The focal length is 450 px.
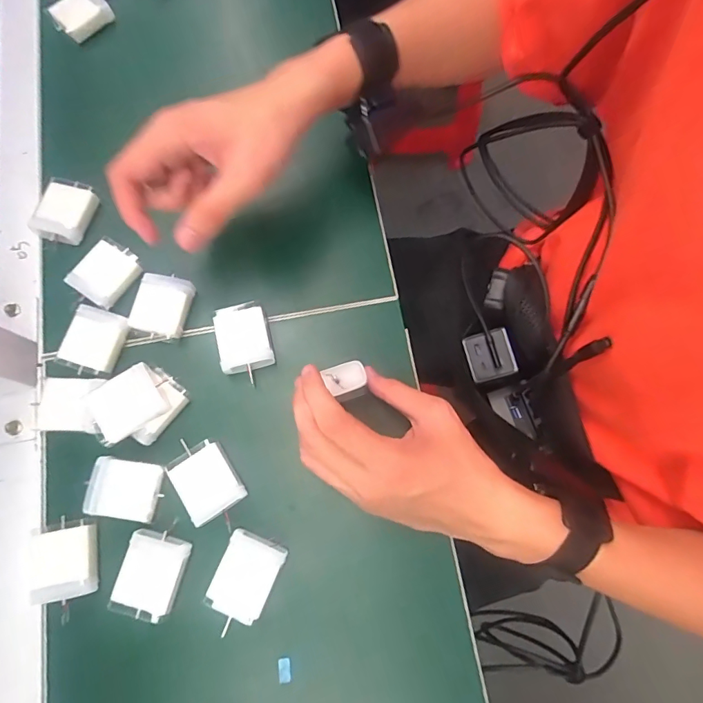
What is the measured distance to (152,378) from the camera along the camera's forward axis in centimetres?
33.9

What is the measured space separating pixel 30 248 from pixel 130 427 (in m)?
0.201

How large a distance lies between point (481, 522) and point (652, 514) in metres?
0.205

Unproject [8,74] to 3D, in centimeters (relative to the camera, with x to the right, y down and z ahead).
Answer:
(-32.8, -26.4, 43.5)

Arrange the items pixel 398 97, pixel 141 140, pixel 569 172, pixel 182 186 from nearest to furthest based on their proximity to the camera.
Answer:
pixel 141 140 → pixel 182 186 → pixel 398 97 → pixel 569 172

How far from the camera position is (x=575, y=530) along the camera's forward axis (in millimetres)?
300

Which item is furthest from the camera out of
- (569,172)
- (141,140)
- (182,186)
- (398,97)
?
(569,172)

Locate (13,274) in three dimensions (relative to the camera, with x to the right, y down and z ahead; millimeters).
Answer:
(-289, -66, 389)

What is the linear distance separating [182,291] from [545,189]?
16.15 inches

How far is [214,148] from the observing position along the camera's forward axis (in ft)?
0.970

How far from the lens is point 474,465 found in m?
0.302

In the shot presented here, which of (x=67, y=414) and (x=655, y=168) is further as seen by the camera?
(x=67, y=414)

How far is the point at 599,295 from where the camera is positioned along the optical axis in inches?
14.43

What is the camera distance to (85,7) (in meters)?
0.444

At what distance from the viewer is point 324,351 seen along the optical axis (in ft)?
1.246

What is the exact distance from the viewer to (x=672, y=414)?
300 millimetres

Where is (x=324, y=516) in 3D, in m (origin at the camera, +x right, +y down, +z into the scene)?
(-0.021, 0.125, 0.345)

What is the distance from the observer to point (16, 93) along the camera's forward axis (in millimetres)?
426

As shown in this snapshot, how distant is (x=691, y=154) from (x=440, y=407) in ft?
0.681

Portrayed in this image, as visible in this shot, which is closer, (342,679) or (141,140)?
(141,140)

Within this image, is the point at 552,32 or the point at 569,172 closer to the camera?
the point at 552,32

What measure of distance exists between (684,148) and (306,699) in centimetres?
42.4

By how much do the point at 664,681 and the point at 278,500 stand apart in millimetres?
1289
